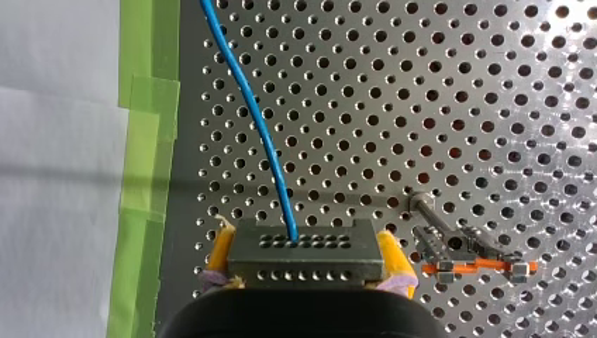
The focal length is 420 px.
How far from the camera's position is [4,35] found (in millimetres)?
359

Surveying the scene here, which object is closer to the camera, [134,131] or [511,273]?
[511,273]

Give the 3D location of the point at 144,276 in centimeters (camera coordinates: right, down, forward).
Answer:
(-13.0, 8.0, 35.5)

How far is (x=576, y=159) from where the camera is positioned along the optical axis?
0.297 m

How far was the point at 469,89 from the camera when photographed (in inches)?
11.91

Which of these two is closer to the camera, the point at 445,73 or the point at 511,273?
the point at 511,273

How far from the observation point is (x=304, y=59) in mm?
318

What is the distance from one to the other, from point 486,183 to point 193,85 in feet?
0.765

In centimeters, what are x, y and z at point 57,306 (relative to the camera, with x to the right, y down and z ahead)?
(-21.5, 11.1, 37.7)

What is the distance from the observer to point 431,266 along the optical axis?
0.158m

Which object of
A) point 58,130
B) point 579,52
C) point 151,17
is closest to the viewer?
point 579,52

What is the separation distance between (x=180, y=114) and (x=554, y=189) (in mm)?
282

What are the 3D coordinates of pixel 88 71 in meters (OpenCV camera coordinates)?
(-0.174, -0.090, 0.349)

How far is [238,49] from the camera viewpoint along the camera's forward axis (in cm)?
32.5

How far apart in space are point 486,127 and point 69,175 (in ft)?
1.110

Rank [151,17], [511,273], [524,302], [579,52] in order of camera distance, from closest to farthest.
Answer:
1. [511,273]
2. [579,52]
3. [524,302]
4. [151,17]

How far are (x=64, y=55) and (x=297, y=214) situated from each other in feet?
0.767

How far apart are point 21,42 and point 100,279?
0.210m

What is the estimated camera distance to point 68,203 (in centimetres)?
36.7

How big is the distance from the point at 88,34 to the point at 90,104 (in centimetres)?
5.6

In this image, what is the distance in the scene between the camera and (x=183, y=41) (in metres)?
0.331

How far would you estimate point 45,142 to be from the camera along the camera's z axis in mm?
365

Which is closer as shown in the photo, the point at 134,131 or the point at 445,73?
the point at 445,73
